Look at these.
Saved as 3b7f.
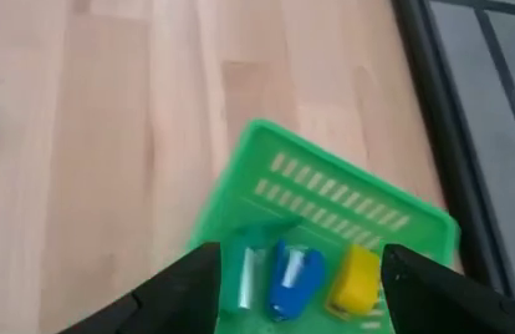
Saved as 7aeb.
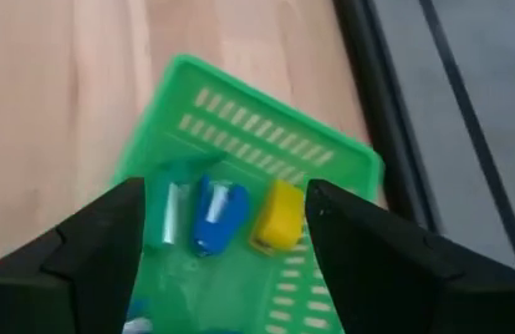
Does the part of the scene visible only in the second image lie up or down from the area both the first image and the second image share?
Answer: down
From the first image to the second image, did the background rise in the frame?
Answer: yes
